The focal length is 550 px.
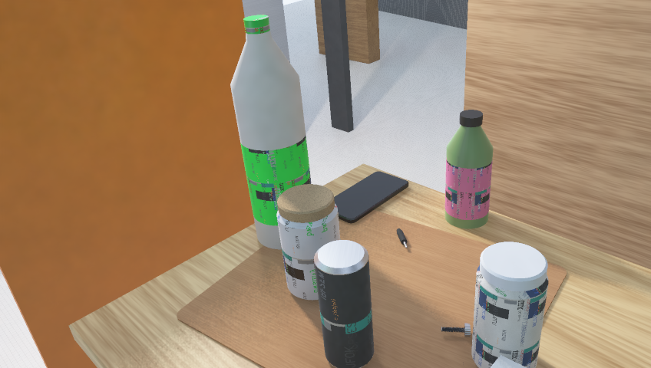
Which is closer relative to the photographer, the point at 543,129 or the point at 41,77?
the point at 41,77

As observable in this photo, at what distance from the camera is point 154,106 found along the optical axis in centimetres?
101.0

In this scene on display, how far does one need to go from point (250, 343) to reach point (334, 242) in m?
0.170

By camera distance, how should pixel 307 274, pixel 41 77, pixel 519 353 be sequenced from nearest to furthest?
pixel 519 353 → pixel 307 274 → pixel 41 77

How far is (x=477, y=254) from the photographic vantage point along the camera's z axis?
723mm

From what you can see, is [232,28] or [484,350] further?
[232,28]

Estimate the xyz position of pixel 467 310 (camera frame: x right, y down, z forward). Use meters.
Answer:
(0.164, 0.147, 0.633)

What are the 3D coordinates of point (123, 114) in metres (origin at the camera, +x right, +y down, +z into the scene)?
(-0.359, -0.123, 0.972)

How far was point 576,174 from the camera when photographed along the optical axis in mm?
1062

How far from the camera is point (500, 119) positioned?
113.8 cm

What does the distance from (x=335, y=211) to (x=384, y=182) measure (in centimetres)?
27.6

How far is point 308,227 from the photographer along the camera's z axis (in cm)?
61.3

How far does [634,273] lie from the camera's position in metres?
0.669

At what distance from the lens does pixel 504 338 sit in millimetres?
512

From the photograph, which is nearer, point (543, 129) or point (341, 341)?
point (341, 341)

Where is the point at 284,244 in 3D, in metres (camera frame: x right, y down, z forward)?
(-0.048, 0.071, 0.641)

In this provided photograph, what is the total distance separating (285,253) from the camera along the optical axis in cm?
64.7

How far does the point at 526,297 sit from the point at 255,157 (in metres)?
0.373

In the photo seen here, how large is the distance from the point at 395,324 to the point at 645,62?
632 mm

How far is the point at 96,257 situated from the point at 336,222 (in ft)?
1.936

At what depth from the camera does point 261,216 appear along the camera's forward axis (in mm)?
755

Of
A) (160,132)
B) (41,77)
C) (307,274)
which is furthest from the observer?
(160,132)

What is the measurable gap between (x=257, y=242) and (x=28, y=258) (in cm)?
43.1
